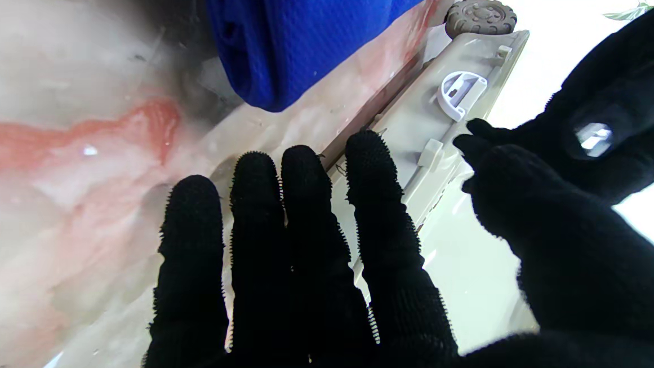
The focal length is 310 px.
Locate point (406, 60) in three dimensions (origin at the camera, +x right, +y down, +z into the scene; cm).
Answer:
(6.6, -10.2, 25.6)

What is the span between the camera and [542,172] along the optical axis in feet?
0.235

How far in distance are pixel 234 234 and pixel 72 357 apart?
9.3 cm

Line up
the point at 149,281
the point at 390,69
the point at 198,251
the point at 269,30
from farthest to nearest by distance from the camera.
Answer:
the point at 390,69 > the point at 149,281 > the point at 198,251 > the point at 269,30

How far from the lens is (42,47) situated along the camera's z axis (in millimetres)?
69

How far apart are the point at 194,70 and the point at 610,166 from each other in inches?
8.44

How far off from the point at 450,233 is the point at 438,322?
0.377m

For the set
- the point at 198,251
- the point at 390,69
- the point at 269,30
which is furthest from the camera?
the point at 390,69

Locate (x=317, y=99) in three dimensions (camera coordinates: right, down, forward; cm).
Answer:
(-0.5, -4.8, 17.5)

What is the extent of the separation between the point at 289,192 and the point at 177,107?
48 mm

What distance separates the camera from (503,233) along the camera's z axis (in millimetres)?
74

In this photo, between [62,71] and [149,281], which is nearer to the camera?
[62,71]

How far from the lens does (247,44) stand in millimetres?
75

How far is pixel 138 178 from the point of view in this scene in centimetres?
10.7

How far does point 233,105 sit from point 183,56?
3.0 centimetres

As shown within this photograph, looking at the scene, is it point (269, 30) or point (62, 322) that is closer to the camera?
point (269, 30)

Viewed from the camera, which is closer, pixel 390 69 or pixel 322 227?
pixel 322 227

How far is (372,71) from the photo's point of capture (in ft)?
0.701

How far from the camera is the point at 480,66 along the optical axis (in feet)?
0.772

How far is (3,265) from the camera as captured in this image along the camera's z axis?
84 mm

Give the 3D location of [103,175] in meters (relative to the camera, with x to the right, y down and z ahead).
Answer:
(-0.070, -0.003, 0.095)

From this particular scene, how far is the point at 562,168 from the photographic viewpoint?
190 mm

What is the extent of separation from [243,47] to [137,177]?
6.1 cm
